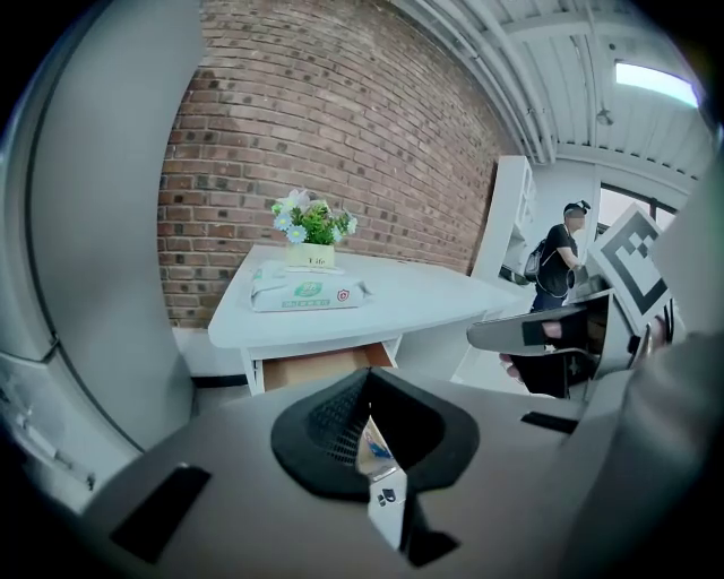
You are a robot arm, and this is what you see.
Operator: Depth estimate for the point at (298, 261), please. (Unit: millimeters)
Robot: That's 358 mm.
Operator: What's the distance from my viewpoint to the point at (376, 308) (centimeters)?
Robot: 30.2 cm or so.
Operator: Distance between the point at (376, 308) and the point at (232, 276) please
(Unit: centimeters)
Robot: Around 64.7 cm.
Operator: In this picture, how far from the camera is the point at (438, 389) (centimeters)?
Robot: Roughly 7.6 cm.
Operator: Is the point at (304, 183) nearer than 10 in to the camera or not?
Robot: No
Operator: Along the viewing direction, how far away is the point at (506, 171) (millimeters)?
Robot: Looks like 1107 mm.
